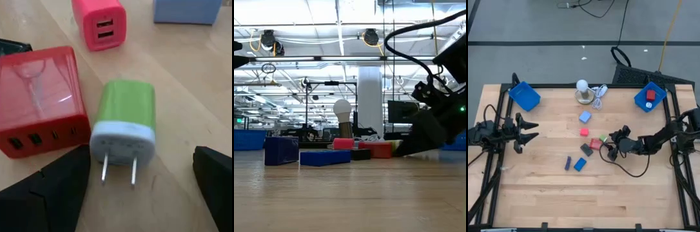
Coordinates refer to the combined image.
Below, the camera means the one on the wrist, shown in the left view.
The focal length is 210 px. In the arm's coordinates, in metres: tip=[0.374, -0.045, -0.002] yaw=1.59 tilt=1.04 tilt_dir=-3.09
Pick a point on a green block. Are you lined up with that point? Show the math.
Green block: pixel (122, 119)
Where the gripper would land if it went straight down: (140, 152)
Gap right in the image ≈ -0.008 m
Gap up in the image ≈ -0.001 m
Image right, in the arm's axes = (cos(yaw), sin(yaw)) = (cos(1.59), sin(1.59)) = (-0.019, 1.000)
Image up, in the arm's axes = (-sin(yaw), cos(yaw)) = (-1.000, -0.019)
Move = gap right * image right + gap up * image up = -0.008 * (-0.019, 1.000) + (-0.001) * (-1.000, -0.019) = (0.001, -0.008) m
Target = tip + move = (0.374, -0.045) + (0.001, -0.008) = (0.375, -0.053) m
Distance to move = sqrt(0.001^2 + (-0.008)^2) = 0.008 m
Lined up (within 0.02 m)? 0.008 < 0.02, so yes
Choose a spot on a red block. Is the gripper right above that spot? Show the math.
Red block: pixel (38, 99)
Where the gripper would land if it went straight down: (140, 152)
Gap right in the image ≈ -0.048 m
Gap up in the image ≈ 0.014 m
Image right, in the arm's axes = (cos(yaw), sin(yaw)) = (cos(1.59), sin(1.59)) = (-0.019, 1.000)
Image up, in the arm's axes = (-sin(yaw), cos(yaw)) = (-1.000, -0.019)
Move = gap right * image right + gap up * image up = -0.048 * (-0.019, 1.000) + 0.014 * (-1.000, -0.019) = (-0.013, -0.048) m
Target = tip + move = (0.374, -0.045) + (-0.013, -0.048) = (0.361, -0.093) m
Distance to move = sqrt((-0.013)^2 + (-0.048)^2) = 0.050 m
Lined up (within 0.02 m)? 0.050 >= 0.02, so no
